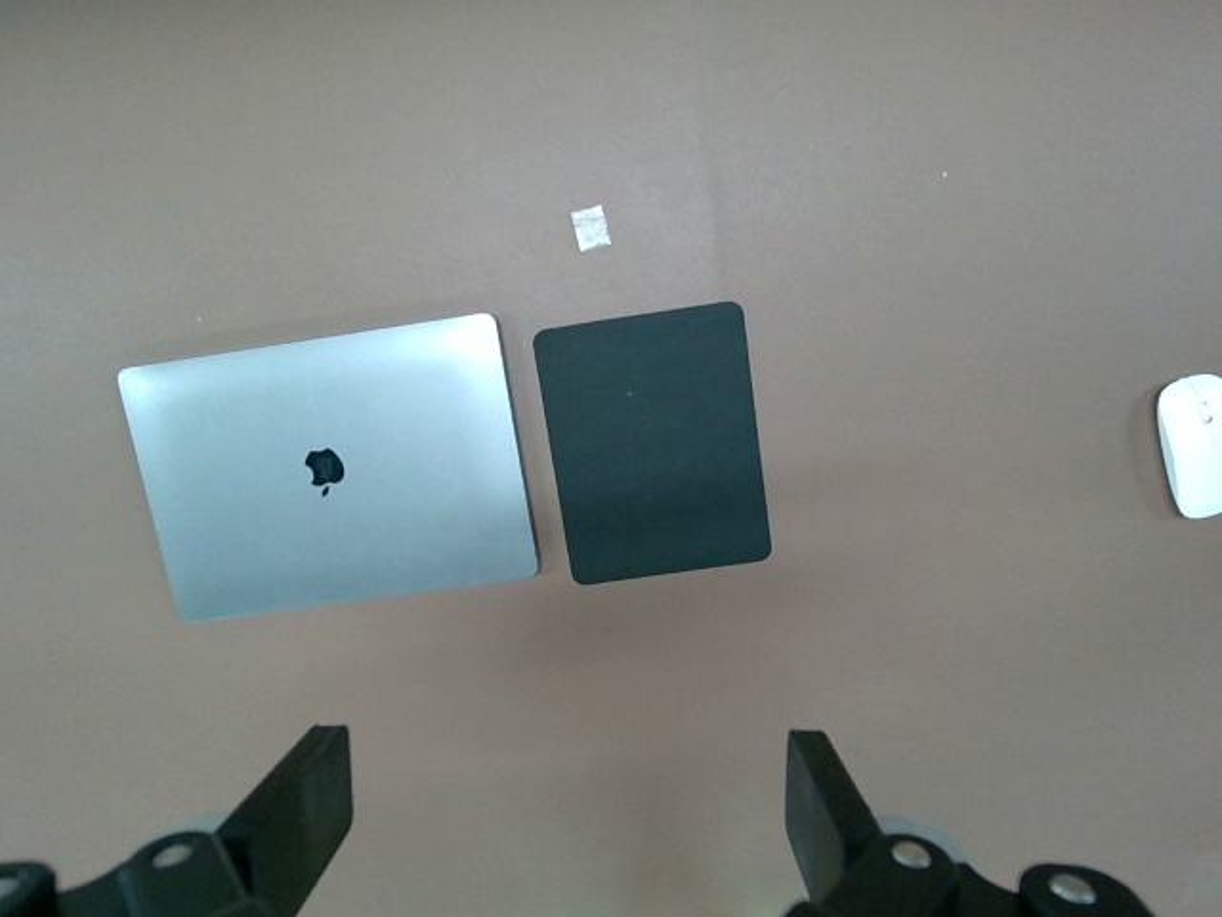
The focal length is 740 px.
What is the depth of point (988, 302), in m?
0.566
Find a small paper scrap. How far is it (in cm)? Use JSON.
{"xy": [594, 228], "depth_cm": 56.1}
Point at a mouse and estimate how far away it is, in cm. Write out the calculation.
Location: (1194, 446)
Endpoints: (1186, 377), (1186, 518)
Size in the image = 518 - 377 = 141 px
Real size ≈ 11.2 cm
Depth = focal length * real size / size in the image = 740 * 11.2 / 141 = 58.8 cm
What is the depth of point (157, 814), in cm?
65.7
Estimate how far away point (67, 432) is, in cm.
59.8
